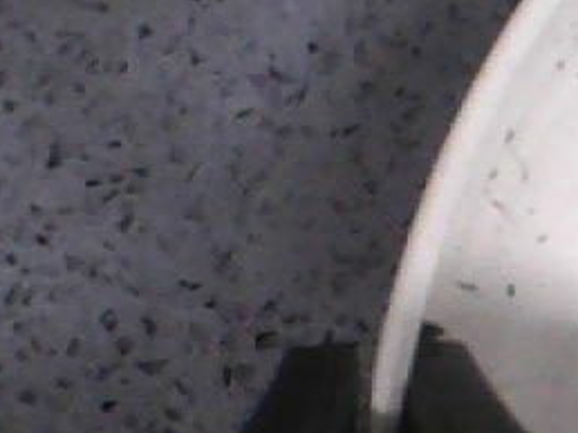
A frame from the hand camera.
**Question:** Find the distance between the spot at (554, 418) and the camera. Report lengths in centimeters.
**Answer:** 14.5 centimeters.

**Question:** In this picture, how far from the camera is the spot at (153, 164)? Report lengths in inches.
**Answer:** 5.6 inches.

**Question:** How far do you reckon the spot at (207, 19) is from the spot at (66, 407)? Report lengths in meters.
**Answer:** 0.052 meters.

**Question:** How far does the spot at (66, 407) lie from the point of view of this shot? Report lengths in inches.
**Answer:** 5.5 inches.

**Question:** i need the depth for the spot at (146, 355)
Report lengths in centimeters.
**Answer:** 14.2 centimeters.

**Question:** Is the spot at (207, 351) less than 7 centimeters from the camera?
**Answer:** No.

